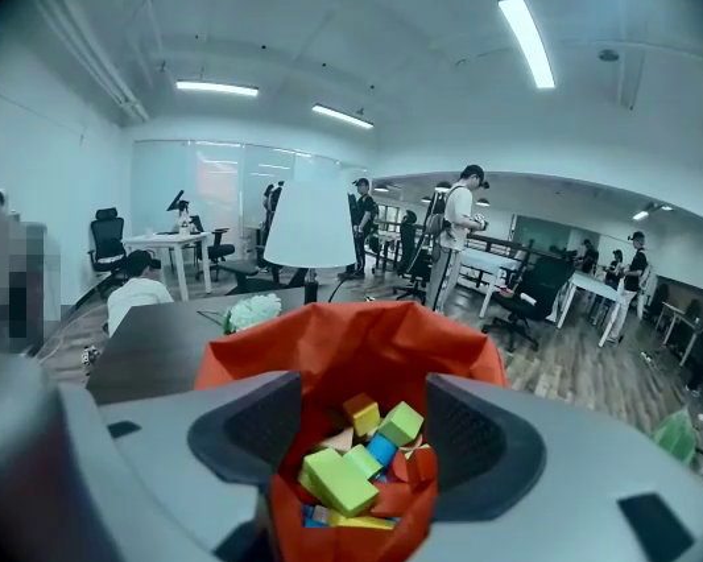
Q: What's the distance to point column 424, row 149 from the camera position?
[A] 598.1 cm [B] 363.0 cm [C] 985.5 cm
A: [B] 363.0 cm
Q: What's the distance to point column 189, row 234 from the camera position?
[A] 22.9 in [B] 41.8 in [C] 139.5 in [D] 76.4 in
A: [D] 76.4 in
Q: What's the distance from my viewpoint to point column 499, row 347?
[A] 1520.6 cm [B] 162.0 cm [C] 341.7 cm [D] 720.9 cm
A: [B] 162.0 cm
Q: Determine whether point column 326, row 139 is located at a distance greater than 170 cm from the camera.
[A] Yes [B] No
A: [A] Yes
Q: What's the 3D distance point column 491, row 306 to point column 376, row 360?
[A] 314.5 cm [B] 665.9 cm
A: [A] 314.5 cm
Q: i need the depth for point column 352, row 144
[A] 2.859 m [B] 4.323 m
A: [B] 4.323 m
